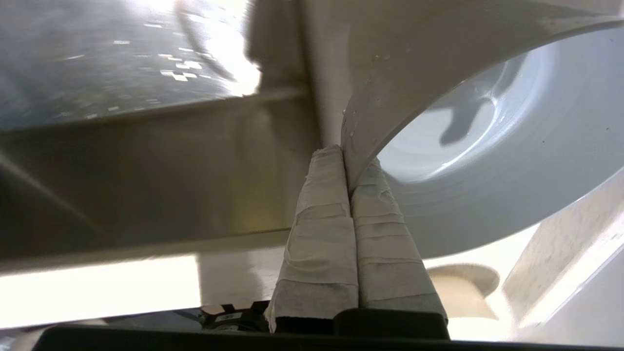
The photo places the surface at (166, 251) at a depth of 11.0 in.
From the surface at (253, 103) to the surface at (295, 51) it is 3.5 in.
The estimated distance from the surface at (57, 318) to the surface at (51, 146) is 9.6 in.
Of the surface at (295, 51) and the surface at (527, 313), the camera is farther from the surface at (295, 51).
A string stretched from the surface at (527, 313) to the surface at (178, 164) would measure 17.3 in.
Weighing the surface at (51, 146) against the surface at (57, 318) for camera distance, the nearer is the surface at (57, 318).
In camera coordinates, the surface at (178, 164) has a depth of 17.2 in.
